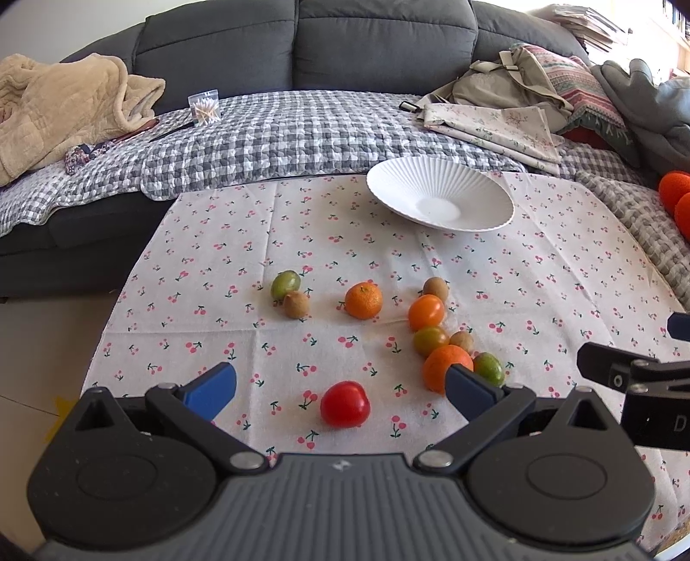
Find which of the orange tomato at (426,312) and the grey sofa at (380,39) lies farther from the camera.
grey sofa
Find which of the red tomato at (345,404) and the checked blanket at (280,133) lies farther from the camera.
checked blanket
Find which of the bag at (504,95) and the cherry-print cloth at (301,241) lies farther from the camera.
bag
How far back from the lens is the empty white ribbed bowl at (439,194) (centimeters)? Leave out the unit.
47.2
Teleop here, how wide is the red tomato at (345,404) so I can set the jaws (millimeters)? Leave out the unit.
38
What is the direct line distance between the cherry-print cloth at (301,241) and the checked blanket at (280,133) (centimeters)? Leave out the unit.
26.1
